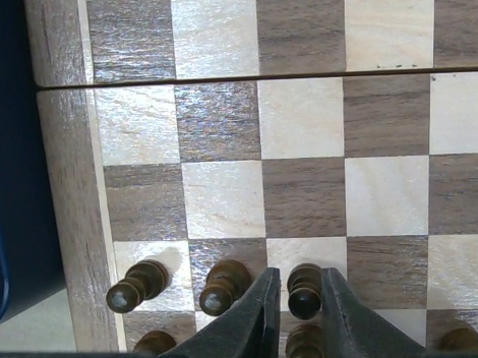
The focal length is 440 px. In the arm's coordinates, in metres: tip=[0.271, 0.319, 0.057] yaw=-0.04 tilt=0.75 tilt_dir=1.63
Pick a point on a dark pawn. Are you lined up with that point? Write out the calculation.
Dark pawn: pixel (142, 285)
Spot straight below the gripper: (305, 265)
Offset right in the picture: about -0.058 m
Offset up in the picture: about -0.006 m
Picture right, in the arm's axes = (cos(yaw), sin(yaw)) = (cos(-0.04), sin(-0.04)) = (0.999, -0.040)
Picture up, in the arm's axes = (-sin(yaw), cos(yaw)) = (0.040, 0.999)
Move = offset right * picture right + offset up * picture up = -0.058 * (0.999, -0.040) + (-0.006) * (0.040, 0.999) = (-0.058, -0.004) m
New position = tip + move = (0.271, 0.319) + (-0.058, -0.004) = (0.213, 0.315) m
Distance to move = sqrt((-0.058)^2 + (-0.004)^2) = 0.058 m
Lined up (within 0.02 m)? 0.058 >= 0.02, so no
